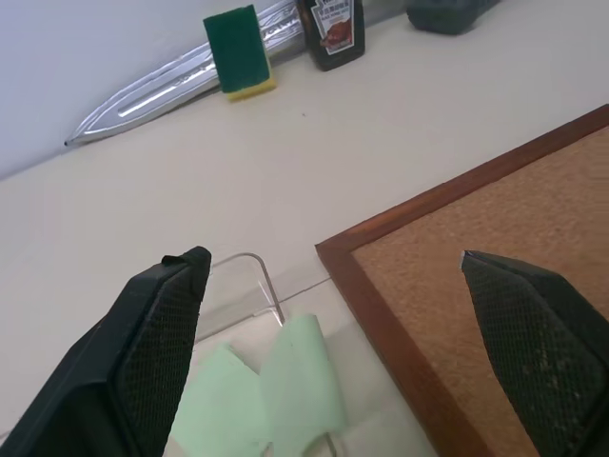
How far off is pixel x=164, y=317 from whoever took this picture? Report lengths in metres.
0.073 metres

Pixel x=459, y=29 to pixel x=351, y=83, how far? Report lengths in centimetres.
15.1 centimetres

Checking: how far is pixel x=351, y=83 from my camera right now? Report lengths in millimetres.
415 millimetres

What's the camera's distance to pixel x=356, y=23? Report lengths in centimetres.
44.6 centimetres

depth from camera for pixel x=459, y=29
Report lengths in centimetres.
43.7 centimetres

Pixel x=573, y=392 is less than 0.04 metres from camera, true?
no

